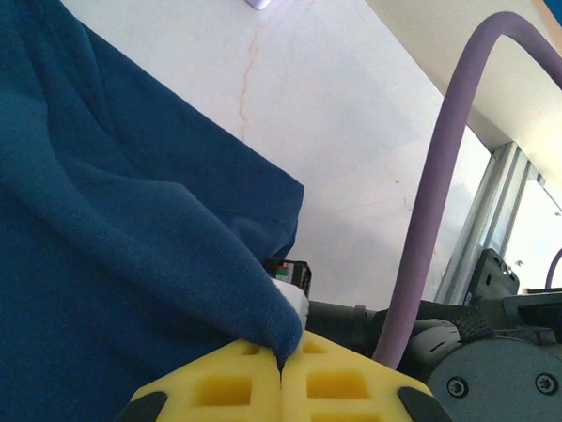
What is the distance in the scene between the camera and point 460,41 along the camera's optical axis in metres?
0.521

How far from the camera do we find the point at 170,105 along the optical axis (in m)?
0.296

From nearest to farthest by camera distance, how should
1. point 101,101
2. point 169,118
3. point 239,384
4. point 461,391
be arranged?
point 239,384
point 461,391
point 101,101
point 169,118

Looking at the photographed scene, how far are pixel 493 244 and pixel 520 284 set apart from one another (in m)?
0.068

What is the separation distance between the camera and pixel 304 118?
0.377 meters

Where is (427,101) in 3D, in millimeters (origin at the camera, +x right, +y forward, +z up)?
(193, 490, 146)

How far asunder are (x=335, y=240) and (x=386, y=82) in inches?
8.87

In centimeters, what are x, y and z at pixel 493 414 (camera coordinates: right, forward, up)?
(7.1, 12.2, -6.7)

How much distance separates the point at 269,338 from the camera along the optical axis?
8.3 cm

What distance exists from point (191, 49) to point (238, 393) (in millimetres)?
324

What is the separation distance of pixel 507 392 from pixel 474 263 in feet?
1.207

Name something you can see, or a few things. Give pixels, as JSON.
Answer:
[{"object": "navy t-shirt", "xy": [88, 270]}]

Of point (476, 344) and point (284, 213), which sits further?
point (284, 213)

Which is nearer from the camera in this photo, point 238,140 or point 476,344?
point 476,344

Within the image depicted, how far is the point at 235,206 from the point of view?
0.303m

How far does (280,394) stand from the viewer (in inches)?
2.48

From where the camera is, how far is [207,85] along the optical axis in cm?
33.0

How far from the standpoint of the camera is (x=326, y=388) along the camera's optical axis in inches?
2.86
